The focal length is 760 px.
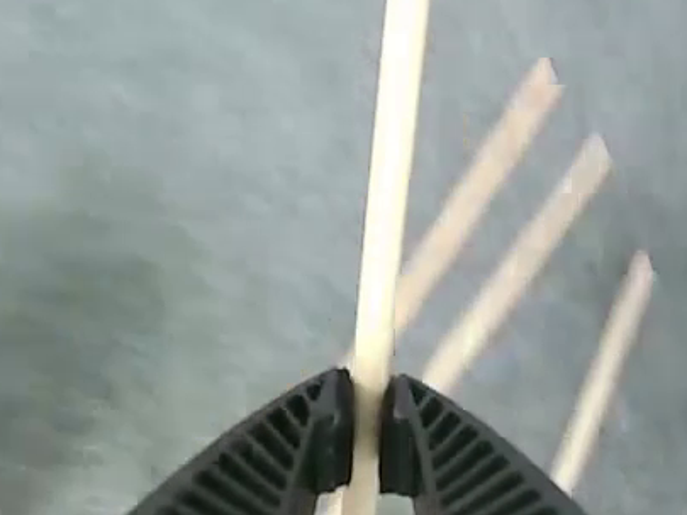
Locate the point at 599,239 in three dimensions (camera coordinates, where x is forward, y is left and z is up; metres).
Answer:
(0.269, -0.092, 0.007)

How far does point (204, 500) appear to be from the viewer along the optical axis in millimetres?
99

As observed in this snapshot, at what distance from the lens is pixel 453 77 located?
11.41 inches

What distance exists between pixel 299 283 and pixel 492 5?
0.13 metres

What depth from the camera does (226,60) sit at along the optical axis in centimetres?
30.1

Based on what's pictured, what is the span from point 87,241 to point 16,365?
49 millimetres

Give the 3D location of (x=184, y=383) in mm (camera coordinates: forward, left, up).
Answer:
(271, 55, -44)

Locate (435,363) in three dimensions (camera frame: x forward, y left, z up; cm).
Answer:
(26.4, -3.2, -3.7)

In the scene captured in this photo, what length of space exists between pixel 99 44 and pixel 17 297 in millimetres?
101

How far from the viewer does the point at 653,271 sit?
26.4cm

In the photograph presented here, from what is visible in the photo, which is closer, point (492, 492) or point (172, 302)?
point (492, 492)

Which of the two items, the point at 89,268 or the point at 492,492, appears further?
the point at 89,268

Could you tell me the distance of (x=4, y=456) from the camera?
0.893ft

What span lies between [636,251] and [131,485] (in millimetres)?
193

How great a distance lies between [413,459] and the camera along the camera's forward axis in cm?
11.6

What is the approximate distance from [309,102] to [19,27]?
11.7 centimetres

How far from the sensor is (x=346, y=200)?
0.924 feet

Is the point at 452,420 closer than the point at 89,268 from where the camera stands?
Yes

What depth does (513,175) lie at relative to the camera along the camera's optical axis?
0.911 feet

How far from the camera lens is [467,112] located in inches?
11.24

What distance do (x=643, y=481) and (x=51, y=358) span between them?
20.8 centimetres
